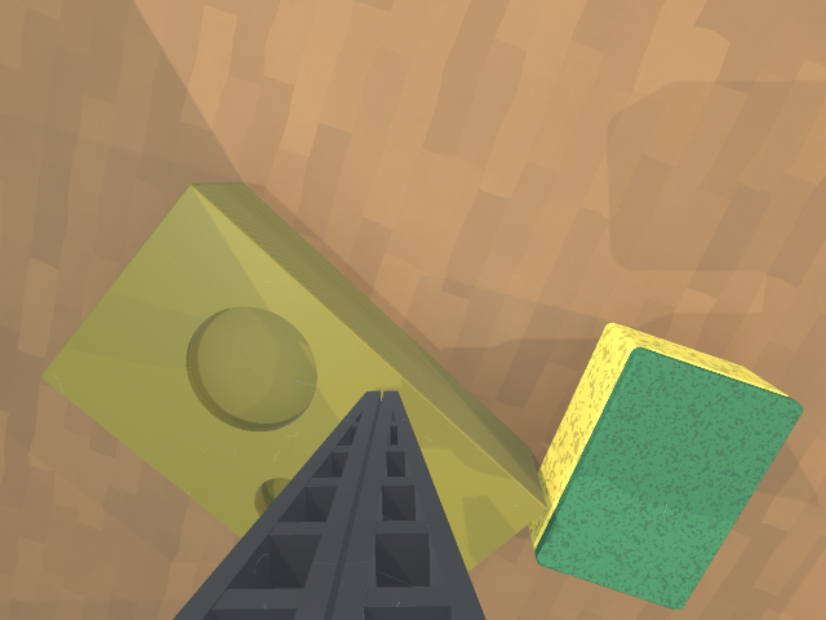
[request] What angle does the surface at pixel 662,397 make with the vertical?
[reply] 90°.
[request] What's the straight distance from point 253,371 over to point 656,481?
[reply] 14.8 centimeters.
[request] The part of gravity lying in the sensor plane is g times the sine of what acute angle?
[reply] 16°.
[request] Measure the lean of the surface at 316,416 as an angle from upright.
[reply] 90°.
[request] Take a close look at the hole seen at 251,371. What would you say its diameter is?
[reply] 4.6 centimeters.
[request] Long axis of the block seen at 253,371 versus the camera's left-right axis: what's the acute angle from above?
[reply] 43°.
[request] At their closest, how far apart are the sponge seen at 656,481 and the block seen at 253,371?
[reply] 0.7 centimeters.
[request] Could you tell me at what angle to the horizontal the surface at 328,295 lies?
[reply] 90°.
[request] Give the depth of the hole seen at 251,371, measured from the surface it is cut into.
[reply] 0.6 centimeters.
